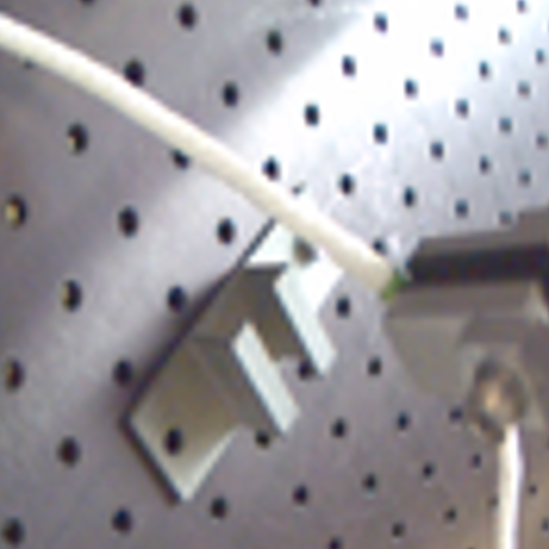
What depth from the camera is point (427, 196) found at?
279 millimetres

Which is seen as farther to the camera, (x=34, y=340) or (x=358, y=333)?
(x=358, y=333)

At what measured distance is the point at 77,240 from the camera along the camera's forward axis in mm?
190

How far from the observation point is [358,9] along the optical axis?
10.06 inches

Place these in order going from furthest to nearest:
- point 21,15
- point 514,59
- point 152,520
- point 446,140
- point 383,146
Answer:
point 514,59 > point 446,140 > point 383,146 > point 152,520 > point 21,15

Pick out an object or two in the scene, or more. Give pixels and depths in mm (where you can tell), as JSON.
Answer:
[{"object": "cable", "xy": [127, 102]}, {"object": "fixture", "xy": [227, 383], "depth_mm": 205}]

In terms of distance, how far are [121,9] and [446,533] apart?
0.220m

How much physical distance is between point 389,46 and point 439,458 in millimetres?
138

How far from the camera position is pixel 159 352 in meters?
0.206

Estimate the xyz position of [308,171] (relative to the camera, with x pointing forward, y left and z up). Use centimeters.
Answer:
(24.1, -1.3, 2.9)

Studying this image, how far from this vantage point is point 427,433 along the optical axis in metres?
0.280

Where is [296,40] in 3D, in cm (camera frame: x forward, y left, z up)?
(23.7, -0.8, 6.5)

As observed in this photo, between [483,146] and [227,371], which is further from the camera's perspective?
[483,146]

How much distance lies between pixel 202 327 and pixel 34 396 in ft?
0.184

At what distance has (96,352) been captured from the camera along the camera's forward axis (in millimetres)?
194

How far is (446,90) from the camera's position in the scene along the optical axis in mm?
287

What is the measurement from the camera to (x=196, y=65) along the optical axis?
214 mm

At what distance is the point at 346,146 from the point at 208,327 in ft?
0.268
